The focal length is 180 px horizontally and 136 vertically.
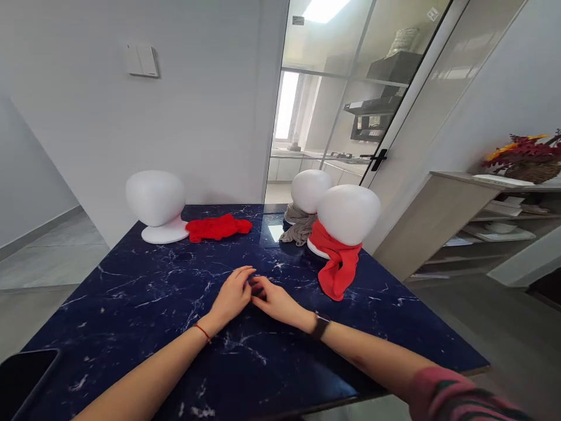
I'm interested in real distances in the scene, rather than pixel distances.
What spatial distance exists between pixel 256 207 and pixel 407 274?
52.08 inches

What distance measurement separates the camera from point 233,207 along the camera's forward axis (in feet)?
2.82

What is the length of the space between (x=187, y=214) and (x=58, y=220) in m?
2.28

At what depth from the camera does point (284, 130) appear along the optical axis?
3.27m

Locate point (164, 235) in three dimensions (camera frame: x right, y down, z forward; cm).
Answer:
(-38.8, 11.2, 56.6)

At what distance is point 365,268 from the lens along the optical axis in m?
0.57

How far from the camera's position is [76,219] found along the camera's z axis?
1.73 metres

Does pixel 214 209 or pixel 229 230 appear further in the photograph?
pixel 214 209

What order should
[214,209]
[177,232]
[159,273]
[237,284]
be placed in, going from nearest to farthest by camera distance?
[237,284] → [159,273] → [177,232] → [214,209]

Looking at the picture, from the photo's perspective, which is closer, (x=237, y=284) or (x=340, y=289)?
(x=237, y=284)

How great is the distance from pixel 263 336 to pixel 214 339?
3.65 inches

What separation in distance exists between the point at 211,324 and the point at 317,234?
0.39 metres

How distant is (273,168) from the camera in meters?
3.21

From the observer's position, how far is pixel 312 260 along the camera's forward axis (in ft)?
1.88

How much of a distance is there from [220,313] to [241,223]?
1.310ft

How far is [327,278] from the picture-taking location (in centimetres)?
49.7

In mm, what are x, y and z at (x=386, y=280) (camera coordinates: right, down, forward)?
(287, 256, 531)

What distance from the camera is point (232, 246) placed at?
1.912 ft

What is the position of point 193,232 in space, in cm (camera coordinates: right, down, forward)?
(-30.1, 9.9, 59.7)

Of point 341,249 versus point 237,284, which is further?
point 341,249

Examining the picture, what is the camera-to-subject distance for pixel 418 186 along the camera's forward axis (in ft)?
3.85

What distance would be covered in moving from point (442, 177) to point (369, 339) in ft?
3.76

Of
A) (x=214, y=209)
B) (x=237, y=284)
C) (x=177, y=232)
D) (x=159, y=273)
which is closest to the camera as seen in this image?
(x=237, y=284)
